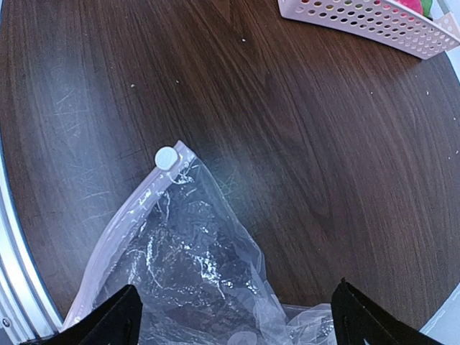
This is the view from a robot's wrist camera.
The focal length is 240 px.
Operator: how far left or right do the fingers have to go to be in line with the white slider @ (166, 157)
(in inches) No need to be exact.
Robot: Left 2 inches.
Operator: Am I, at my fingertips, closer than 6 inches to the zip-top bag @ (194, 273)? (yes/no)
Robot: Yes.
Operator: How far off is the white slider @ (166, 157) from whoever took this picture in inches? No need to be exact.
Robot: 6 inches.
